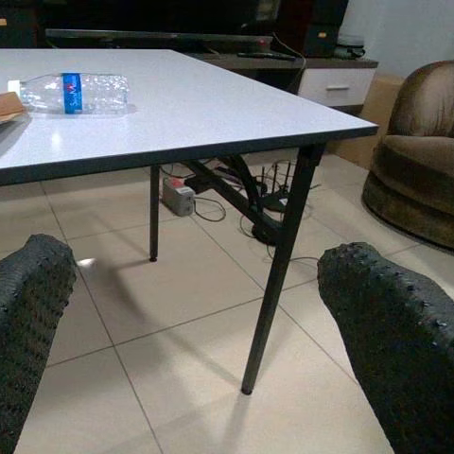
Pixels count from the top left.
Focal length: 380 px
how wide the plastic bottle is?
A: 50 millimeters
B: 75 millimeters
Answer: A
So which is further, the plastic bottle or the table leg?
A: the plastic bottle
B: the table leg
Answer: B
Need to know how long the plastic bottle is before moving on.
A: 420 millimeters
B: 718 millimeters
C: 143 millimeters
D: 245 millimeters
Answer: C
